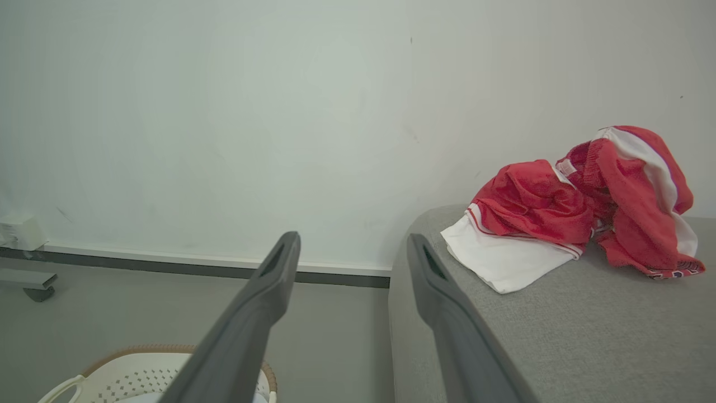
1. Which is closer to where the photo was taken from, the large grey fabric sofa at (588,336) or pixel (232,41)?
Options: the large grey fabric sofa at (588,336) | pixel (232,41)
the large grey fabric sofa at (588,336)
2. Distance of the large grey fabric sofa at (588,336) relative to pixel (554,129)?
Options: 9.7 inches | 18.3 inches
18.3 inches
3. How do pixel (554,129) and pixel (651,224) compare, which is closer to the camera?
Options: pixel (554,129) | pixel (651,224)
pixel (651,224)
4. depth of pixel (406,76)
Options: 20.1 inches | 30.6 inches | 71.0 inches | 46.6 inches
20.1 inches
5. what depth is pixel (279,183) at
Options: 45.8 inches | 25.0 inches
25.0 inches
